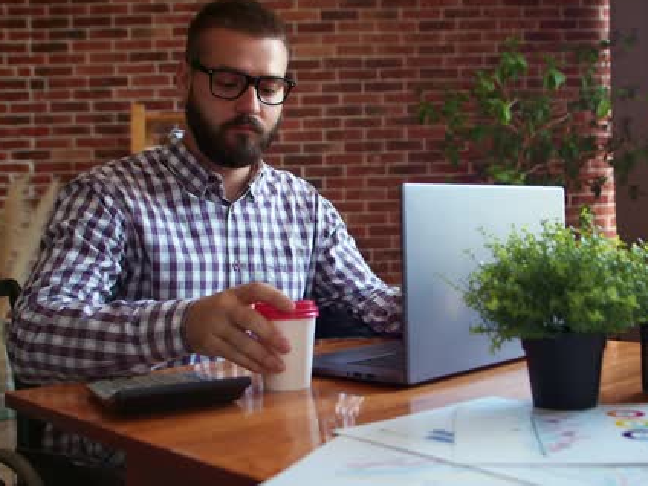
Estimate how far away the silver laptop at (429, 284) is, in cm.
104.6
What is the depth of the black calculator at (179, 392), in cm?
92.1
